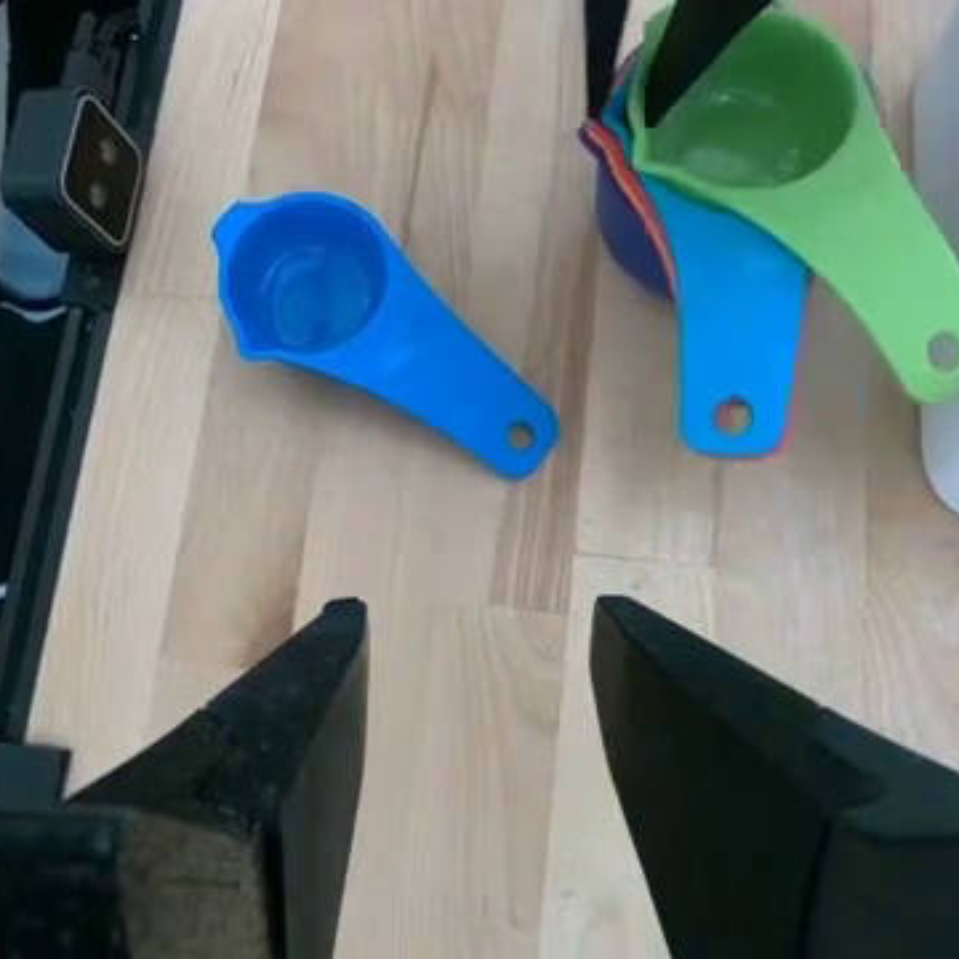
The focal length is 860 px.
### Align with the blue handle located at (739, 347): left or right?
Right, as far as I can tell.

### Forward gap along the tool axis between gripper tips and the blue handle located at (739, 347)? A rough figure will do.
6 inches along the approach axis.

